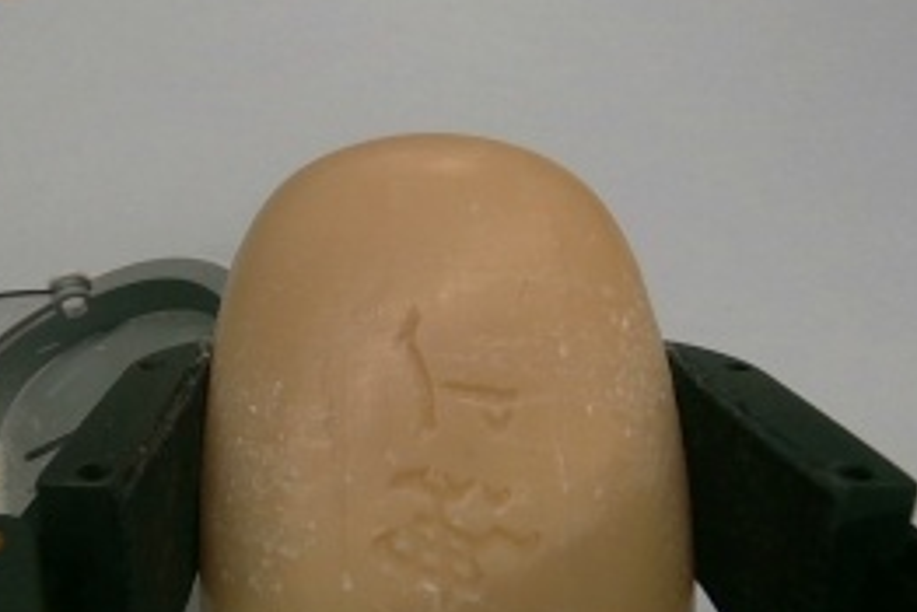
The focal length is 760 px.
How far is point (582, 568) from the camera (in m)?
0.072
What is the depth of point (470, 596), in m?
0.069
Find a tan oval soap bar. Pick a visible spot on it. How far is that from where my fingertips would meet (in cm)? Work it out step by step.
Where the fingertips would meet: pixel (418, 404), depth ≈ 11.4 cm
Tan oval soap bar: pixel (449, 578), depth ≈ 7.0 cm
Forward = object depth − fingertip depth = 7.0 − 11.4 = -4.4 cm
Right of the fingertips ≈ -0.1 cm
Down from the fingertips ≈ 1.3 cm
Straight-line distance = √(forward² + right² + down²) = √((-4.4)² + (-0.1)² + 1.3²) = 4.6 cm
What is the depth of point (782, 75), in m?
0.308
